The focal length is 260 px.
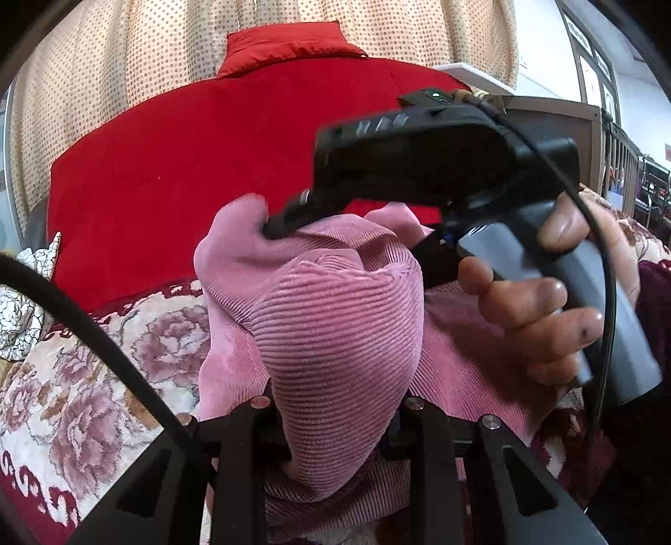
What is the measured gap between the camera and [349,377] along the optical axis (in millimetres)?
64

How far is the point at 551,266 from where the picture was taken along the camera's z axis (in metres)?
0.087

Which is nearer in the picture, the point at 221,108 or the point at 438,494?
the point at 438,494

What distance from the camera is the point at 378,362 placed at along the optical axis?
0.067m

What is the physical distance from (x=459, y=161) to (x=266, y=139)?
490 mm

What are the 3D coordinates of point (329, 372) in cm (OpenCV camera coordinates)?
(-0.1, 2.1, 6.2)

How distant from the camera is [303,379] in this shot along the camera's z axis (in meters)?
0.062

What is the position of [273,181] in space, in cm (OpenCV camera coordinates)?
(-11.8, -20.8, 46.0)

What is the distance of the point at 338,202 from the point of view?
0.417 feet

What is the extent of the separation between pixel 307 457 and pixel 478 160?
133 mm

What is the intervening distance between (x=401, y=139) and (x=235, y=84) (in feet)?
2.066

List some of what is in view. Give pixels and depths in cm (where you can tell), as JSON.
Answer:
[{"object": "floral bedspread", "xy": [76, 398]}, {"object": "pink garment", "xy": [336, 336], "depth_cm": 6.1}, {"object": "red blanket", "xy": [189, 168], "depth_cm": 43.3}, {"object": "floral bed cover", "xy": [84, 377]}, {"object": "curtain", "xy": [168, 42]}]

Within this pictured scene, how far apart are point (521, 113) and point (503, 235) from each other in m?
1.058

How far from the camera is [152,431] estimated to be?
14.9 centimetres

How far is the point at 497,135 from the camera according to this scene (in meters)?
0.078

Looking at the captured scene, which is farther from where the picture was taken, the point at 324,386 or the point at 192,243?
the point at 192,243

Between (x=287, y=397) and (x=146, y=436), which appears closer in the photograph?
(x=287, y=397)

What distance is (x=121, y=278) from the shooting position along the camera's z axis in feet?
1.283
